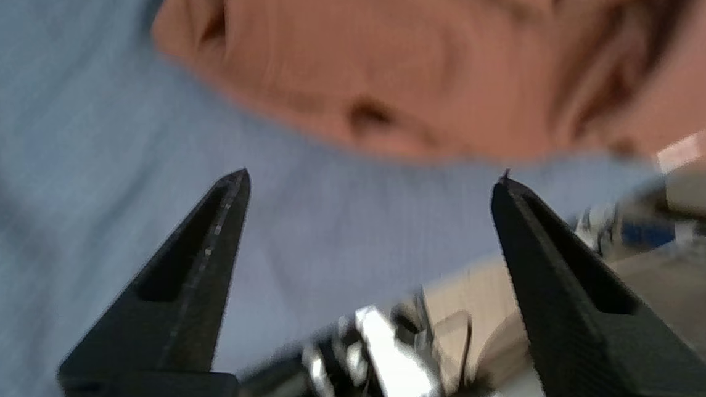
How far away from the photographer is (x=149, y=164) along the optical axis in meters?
0.183

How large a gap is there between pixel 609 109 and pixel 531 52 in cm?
6.1

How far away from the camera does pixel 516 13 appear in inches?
8.17

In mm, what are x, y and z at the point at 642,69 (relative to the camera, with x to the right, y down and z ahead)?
(158, -70, 225)

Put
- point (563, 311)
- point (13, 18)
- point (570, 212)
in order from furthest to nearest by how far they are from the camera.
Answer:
point (570, 212) → point (13, 18) → point (563, 311)

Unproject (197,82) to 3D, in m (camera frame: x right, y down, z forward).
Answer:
(-0.072, -0.053, 0.183)

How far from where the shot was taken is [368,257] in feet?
0.808

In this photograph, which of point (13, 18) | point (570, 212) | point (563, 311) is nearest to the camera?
point (563, 311)

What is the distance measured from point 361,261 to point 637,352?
0.183m

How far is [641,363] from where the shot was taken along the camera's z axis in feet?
0.215

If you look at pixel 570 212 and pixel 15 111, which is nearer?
pixel 15 111

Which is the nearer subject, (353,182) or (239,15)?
(239,15)

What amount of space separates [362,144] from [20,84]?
144mm

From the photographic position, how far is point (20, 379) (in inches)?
6.62

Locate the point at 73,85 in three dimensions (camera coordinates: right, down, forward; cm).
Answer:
(-11.8, -4.7, 16.6)

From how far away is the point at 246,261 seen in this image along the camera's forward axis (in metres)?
0.212

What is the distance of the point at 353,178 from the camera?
230mm

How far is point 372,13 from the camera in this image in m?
0.178

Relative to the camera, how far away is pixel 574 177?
314 mm

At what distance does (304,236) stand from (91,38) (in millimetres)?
135

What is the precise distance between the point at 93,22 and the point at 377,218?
0.169 metres

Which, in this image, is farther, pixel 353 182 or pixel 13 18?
pixel 353 182

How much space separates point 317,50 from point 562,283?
0.139 meters
